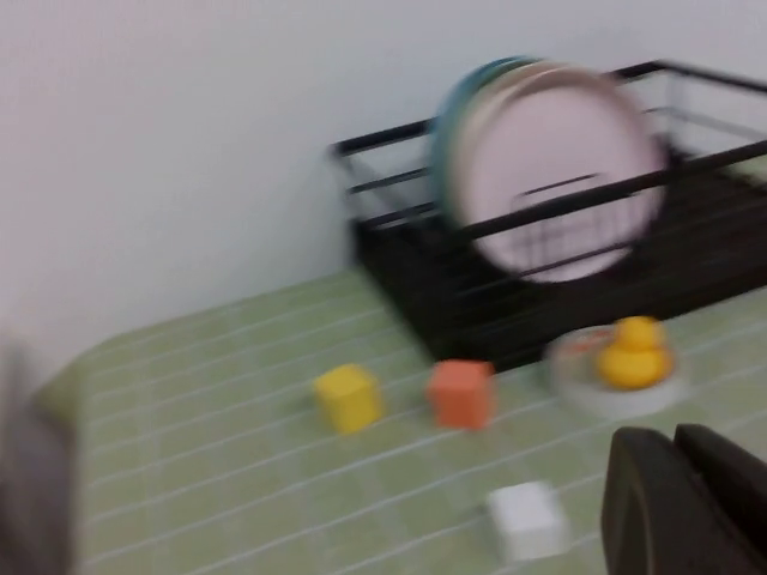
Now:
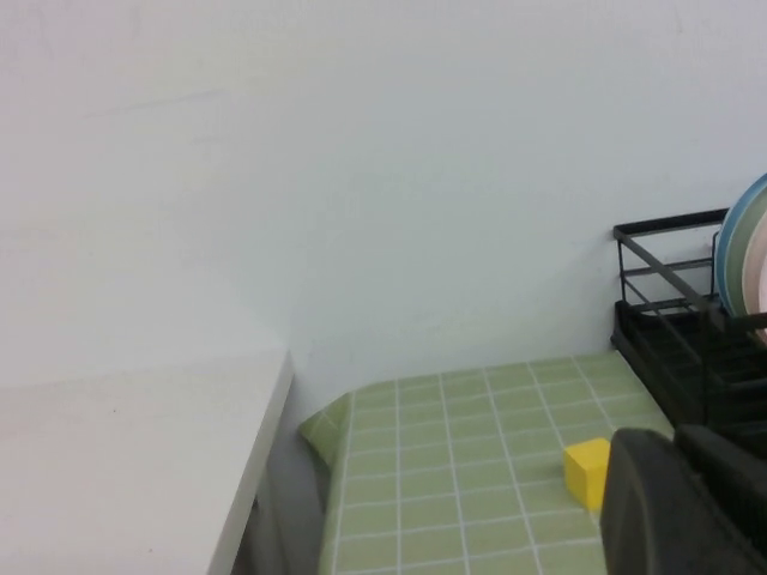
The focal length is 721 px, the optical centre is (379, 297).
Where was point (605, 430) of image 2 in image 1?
[354, 352]
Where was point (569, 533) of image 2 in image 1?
[328, 462]
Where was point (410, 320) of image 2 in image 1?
[140, 266]
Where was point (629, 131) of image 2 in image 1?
[339, 43]
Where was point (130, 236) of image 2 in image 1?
out of view
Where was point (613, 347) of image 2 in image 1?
[351, 263]
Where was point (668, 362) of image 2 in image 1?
[402, 273]
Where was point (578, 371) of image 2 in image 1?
[323, 293]
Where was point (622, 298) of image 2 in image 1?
[354, 215]
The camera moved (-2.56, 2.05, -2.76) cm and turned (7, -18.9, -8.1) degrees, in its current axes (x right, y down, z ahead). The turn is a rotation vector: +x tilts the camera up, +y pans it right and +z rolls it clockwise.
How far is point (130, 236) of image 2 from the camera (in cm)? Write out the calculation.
Match in image 1: out of view, so can't triangulate
Depth by eye ≈ 82.7 cm
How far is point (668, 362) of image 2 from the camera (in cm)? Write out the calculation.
Match in image 1: (402, 273)
Lens distortion: small
Without the rotation = (402, 273) rotated by (-7, 18.9, 8.1) degrees = (649, 385)
Disparity in y = 385 - 362 = 23 px
Pixels from centre = 385 - 297 = 88 px
Depth = (focal length · move down - pixels from centre · move ahead) / disparity = (721 · 2.05 - 88 · (-2.76)) / 23 = (1478.05 - (-242.88)) / 23 = 1720.93 / 23 = 74.8 cm
